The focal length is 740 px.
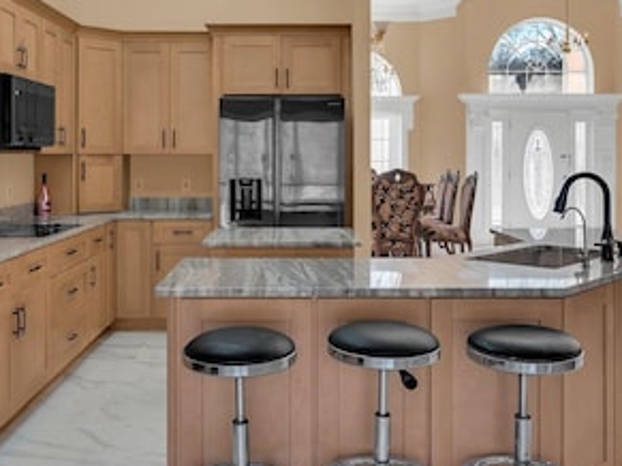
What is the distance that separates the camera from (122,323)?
562 cm

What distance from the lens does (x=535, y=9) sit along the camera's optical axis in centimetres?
1044

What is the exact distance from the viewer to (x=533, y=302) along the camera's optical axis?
2.63 metres

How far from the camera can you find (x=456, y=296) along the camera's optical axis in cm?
249

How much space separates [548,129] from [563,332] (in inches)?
339

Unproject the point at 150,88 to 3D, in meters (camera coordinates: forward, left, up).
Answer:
(5.67, 1.25, 1.12)

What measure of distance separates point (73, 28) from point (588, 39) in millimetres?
7786

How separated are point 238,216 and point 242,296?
104 inches

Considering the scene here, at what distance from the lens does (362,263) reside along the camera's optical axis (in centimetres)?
305

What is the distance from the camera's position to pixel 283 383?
2.59m

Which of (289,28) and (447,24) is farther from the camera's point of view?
(447,24)

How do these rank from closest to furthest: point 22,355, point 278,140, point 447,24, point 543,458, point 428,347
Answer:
1. point 428,347
2. point 543,458
3. point 22,355
4. point 278,140
5. point 447,24

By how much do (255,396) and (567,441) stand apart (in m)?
1.12

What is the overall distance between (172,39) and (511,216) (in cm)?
657

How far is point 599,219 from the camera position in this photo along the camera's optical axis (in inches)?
412

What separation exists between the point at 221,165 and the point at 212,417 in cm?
276

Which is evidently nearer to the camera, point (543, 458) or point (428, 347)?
point (428, 347)

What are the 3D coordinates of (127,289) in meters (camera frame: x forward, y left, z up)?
(5.53, 1.38, -0.42)

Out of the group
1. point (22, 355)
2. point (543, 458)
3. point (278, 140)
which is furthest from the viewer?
point (278, 140)

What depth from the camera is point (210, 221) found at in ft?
18.0

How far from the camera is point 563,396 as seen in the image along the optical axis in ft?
8.83

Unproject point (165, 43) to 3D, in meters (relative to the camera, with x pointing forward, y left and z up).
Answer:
(5.62, 1.12, 1.46)

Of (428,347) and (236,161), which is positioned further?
(236,161)
